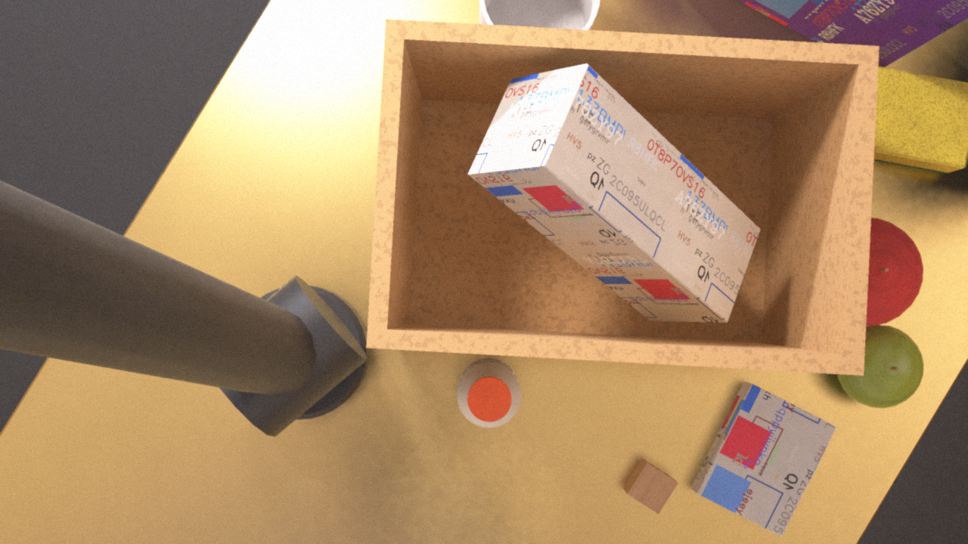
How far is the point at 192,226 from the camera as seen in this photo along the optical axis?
3.108 feet

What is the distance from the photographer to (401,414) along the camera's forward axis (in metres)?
0.94

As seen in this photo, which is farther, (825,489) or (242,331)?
(825,489)

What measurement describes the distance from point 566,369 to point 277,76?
0.32 metres

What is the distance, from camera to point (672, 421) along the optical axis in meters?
0.94

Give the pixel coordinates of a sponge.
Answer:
(921, 121)

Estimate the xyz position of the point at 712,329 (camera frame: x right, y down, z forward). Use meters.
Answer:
(0.179, 0.045, 0.942)

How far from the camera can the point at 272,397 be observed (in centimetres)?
81.5

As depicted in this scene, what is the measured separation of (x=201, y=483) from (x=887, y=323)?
553 millimetres

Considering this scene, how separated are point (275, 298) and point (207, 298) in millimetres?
231

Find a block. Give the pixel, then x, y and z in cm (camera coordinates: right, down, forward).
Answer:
(650, 486), at (12.7, 16.3, 91.4)

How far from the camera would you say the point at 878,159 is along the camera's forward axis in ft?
3.08

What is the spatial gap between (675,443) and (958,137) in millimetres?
317

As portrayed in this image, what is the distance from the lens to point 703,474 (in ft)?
3.03

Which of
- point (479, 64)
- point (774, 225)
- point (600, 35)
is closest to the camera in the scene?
point (600, 35)

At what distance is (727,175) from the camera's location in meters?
0.95

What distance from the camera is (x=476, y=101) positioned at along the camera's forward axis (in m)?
0.94

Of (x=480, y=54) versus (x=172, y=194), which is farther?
(x=172, y=194)

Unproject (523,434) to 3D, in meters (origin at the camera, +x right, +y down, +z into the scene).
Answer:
(0.031, 0.127, 0.943)
